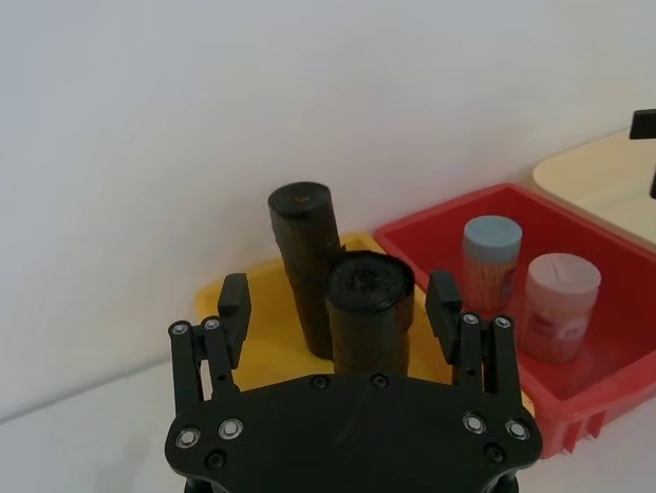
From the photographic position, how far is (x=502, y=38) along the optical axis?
1.343ft

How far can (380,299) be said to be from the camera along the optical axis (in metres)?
0.209

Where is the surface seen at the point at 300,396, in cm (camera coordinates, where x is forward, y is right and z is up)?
(11.9, -0.8, -4.3)

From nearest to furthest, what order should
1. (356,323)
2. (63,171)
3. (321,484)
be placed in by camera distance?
(321,484), (356,323), (63,171)

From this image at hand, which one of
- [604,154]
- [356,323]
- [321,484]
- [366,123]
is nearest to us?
[321,484]

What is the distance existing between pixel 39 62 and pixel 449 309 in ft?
0.915

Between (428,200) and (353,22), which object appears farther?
(428,200)

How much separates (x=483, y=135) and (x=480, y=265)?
0.156m

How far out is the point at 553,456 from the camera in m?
0.290

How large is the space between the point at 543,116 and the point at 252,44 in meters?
0.348

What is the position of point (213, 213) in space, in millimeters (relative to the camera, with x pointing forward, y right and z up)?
(348, -96, 28)

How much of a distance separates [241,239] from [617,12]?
473mm

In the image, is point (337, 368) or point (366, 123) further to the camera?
point (366, 123)

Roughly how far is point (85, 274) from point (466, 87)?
388mm

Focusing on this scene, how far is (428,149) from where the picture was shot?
1.403 ft

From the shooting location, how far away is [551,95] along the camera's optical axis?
0.469 m

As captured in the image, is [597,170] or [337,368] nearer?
[337,368]

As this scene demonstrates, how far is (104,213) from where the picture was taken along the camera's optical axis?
309 millimetres

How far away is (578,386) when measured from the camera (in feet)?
1.085

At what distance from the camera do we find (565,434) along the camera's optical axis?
0.269 m

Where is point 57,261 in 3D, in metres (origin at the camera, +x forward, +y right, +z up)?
(0.313, -0.206, -0.012)

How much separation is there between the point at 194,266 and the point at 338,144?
168 mm

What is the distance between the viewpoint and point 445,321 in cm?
15.2
